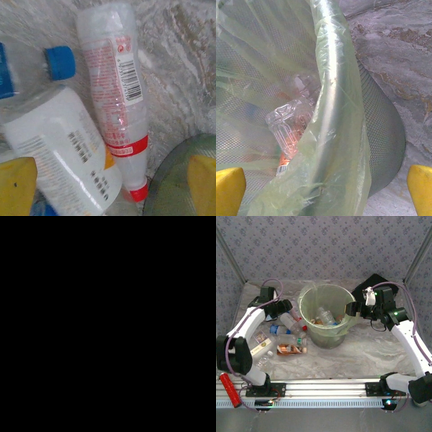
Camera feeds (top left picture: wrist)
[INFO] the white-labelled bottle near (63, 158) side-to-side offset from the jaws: left 3.4 cm
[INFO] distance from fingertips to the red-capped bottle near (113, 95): 9.8 cm
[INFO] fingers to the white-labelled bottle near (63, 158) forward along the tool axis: 4.4 cm
